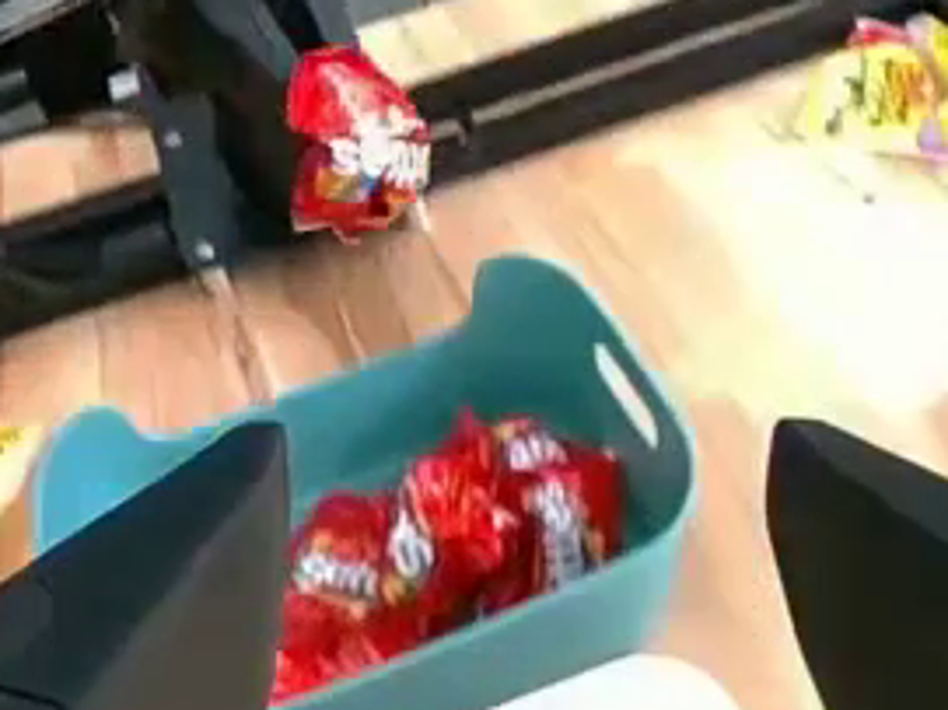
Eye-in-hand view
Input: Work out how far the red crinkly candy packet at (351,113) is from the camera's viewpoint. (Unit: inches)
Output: 12.9 inches.
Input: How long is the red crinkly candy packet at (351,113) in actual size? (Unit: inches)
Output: 2.3 inches.
